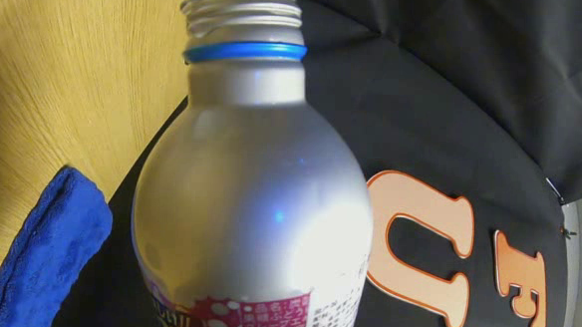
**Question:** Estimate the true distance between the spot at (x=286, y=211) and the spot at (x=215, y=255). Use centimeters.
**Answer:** It's about 1.8 cm.

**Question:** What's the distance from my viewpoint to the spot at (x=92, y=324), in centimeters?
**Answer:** 35.5 cm or so.

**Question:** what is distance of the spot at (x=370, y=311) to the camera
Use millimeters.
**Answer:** The camera is 542 mm from the spot at (x=370, y=311).

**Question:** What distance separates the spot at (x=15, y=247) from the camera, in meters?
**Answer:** The camera is 0.188 m from the spot at (x=15, y=247).

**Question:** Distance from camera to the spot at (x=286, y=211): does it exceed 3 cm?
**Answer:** yes

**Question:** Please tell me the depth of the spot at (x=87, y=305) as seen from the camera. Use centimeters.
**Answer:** I'd say 36.4 cm.

